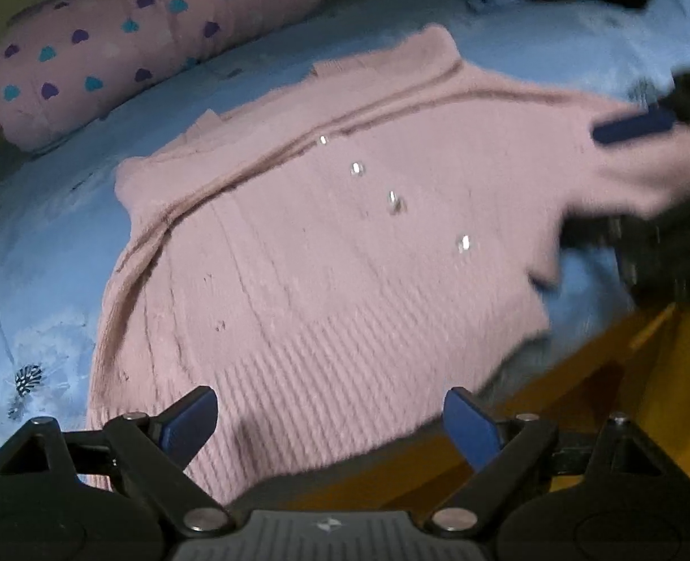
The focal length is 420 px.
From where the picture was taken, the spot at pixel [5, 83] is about 65.8 cm away.
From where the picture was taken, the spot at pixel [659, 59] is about 36.0 cm away.
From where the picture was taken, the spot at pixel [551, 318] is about 18.7 cm away.
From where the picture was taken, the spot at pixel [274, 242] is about 27.4 cm away.
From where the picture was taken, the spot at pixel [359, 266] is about 23.2 cm away.
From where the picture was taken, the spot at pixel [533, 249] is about 20.1 cm away.
